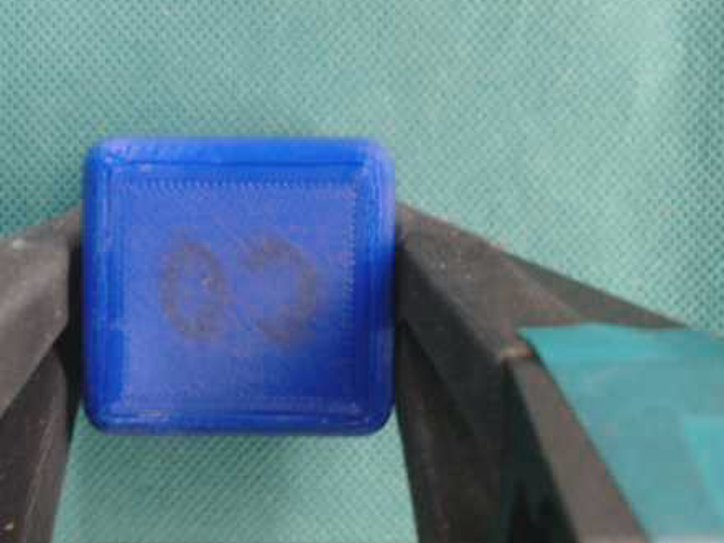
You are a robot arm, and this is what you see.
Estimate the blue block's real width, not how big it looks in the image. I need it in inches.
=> Approx. 1.6 inches
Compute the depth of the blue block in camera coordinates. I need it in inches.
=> Approx. 5.2 inches
